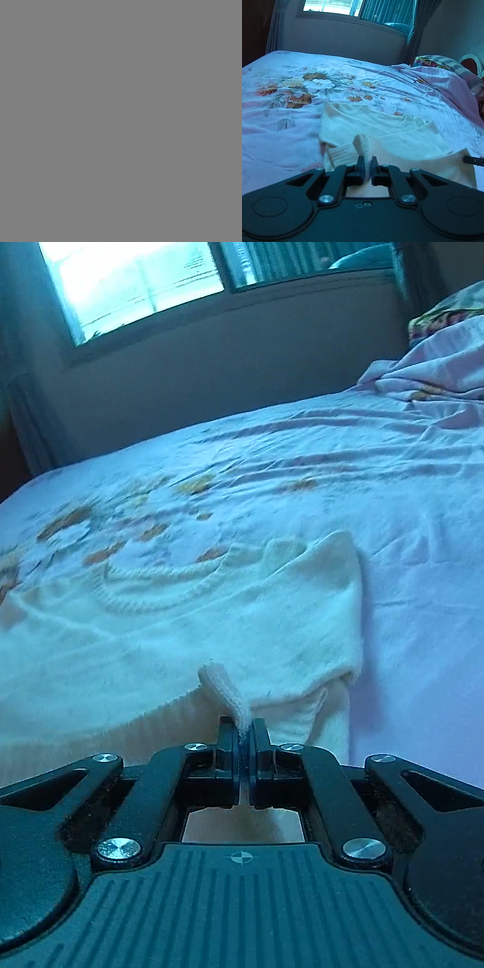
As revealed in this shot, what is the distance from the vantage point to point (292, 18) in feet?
4.233

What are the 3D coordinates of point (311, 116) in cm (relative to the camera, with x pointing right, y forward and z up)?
(-14.6, 37.4, 1.3)

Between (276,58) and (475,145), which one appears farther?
(276,58)

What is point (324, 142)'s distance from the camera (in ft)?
1.016

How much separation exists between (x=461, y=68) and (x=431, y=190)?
1209 millimetres

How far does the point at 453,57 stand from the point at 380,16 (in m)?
1.566

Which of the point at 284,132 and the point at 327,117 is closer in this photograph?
the point at 284,132

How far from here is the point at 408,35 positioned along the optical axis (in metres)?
1.681

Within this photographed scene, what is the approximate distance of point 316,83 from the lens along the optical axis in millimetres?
553

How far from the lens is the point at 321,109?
411 mm

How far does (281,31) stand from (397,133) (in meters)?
1.935

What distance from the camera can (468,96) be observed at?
766mm

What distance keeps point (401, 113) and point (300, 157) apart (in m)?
0.390

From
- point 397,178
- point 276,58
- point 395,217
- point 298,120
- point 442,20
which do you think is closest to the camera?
point 395,217

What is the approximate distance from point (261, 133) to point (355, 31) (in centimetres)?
179.7

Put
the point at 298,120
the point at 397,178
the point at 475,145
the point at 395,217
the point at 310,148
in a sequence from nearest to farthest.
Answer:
1. the point at 395,217
2. the point at 397,178
3. the point at 310,148
4. the point at 298,120
5. the point at 475,145

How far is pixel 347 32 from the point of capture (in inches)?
61.77

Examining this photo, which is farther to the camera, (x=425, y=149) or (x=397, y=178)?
(x=425, y=149)

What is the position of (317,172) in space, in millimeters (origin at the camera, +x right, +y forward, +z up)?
(-31, 85, -34)

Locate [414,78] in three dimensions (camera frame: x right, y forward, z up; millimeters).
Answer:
(389, 977, 328)

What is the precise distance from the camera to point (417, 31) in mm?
1548

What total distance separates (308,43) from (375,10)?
1.479m

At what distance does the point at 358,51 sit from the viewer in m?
1.720
